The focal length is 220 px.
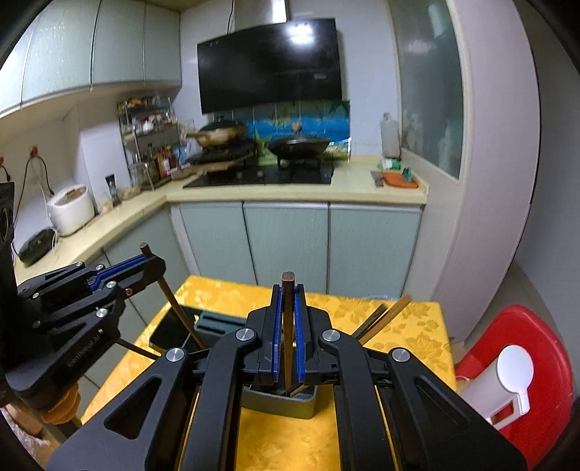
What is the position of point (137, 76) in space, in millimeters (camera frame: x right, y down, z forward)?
(-859, -917, 793)

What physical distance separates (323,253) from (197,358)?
914 millimetres

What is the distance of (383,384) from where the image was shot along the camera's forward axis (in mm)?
61

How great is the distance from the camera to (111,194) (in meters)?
0.91

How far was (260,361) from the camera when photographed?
69 mm

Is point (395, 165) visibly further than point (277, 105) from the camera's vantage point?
No

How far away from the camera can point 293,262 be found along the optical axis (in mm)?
1025

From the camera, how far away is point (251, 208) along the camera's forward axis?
0.93m

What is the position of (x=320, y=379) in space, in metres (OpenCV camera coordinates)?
(0.011, 0.049, 0.065)

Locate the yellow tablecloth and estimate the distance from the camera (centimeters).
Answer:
(409,326), 38.6 centimeters

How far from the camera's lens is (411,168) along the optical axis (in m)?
0.91

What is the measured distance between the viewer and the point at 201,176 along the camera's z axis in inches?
47.60

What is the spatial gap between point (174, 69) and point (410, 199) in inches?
64.14

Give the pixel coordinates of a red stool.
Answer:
[536,362]

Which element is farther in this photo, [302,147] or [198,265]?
[198,265]

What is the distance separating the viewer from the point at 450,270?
1.857ft

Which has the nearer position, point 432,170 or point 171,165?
point 432,170

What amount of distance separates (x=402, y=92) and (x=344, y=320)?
121.0cm

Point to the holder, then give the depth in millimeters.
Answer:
(279,400), 211 millimeters

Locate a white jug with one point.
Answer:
(508, 380)

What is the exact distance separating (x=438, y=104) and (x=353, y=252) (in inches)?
27.51

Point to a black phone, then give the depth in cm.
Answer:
(170, 330), 25.5 cm
